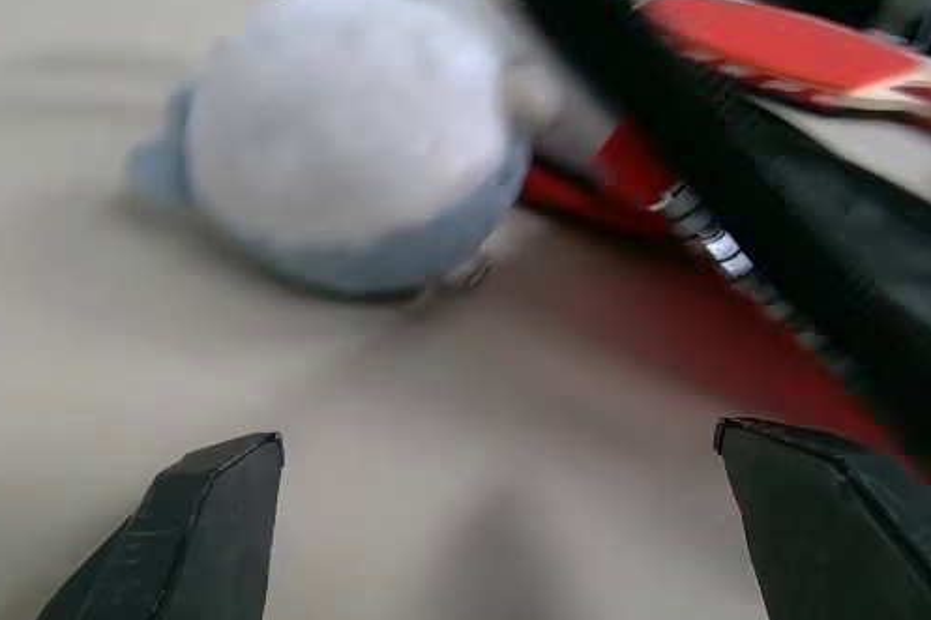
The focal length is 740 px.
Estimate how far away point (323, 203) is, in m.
0.147
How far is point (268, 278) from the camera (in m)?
0.178
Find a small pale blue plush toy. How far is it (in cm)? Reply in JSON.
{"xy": [347, 135], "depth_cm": 14.2}
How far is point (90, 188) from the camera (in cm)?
19.2
